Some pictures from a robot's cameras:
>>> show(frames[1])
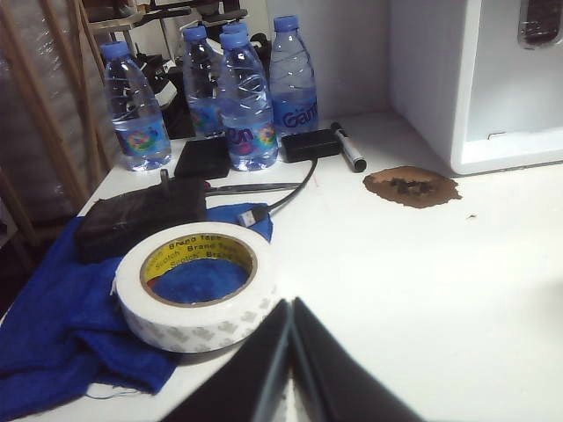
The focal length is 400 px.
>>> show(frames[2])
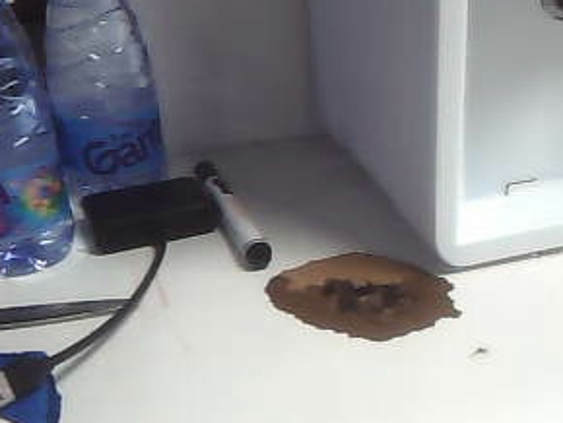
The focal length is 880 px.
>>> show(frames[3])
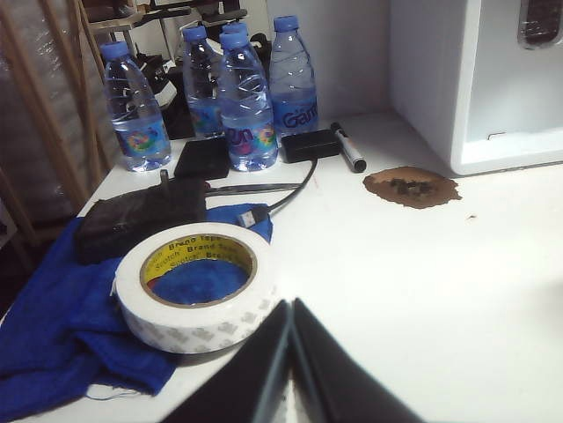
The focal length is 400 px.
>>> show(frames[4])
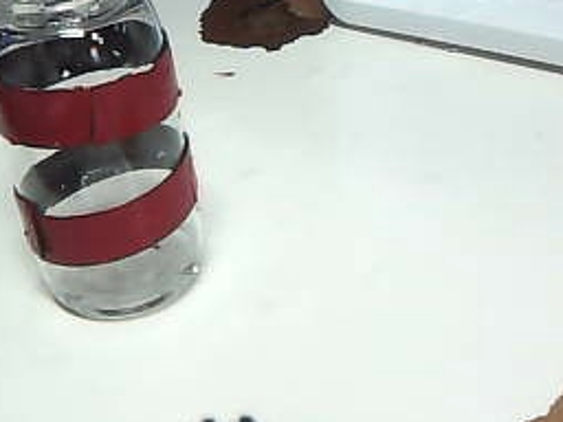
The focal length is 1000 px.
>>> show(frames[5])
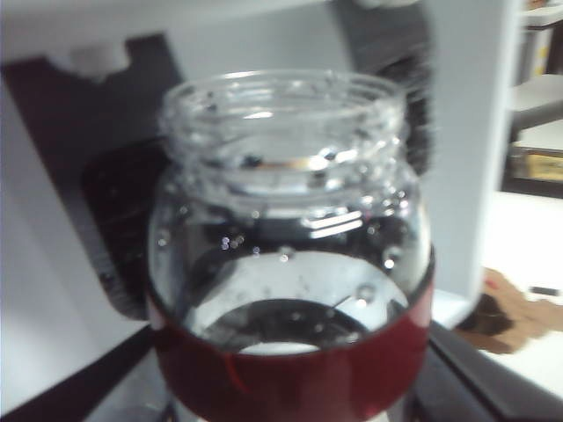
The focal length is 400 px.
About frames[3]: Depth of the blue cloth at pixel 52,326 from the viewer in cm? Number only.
30.4
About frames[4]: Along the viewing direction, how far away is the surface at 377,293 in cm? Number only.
36.2
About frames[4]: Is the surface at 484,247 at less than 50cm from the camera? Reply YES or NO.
YES
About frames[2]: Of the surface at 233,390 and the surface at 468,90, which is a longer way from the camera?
surface at 468,90
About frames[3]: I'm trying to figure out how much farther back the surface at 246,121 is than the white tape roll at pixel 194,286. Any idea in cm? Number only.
17.5
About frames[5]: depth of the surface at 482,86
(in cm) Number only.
18.3
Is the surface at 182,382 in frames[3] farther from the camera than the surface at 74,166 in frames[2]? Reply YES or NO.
NO
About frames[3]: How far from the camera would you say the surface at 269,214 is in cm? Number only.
43.2
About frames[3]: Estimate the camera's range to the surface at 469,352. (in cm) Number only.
26.7
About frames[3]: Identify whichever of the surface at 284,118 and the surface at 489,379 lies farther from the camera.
surface at 284,118
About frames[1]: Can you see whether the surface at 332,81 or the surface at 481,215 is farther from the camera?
surface at 332,81
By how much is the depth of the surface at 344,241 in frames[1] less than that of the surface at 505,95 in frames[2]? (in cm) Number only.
9.1
